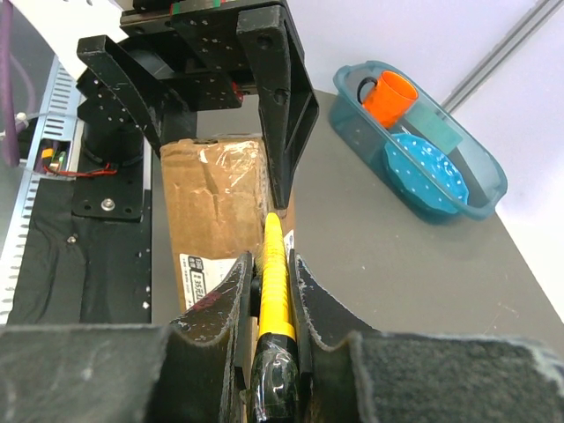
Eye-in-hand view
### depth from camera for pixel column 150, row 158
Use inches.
Pixel column 150, row 158 sits about 17.6 inches away.

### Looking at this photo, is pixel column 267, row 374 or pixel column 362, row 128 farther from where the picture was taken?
It's pixel column 362, row 128.

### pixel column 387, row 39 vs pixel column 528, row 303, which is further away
The more distant is pixel column 387, row 39.

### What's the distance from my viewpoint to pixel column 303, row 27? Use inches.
Maybe 25.7 inches.

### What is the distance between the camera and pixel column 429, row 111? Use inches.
Estimated at 28.7 inches.

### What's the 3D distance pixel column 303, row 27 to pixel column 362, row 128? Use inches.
That's roughly 9.2 inches.

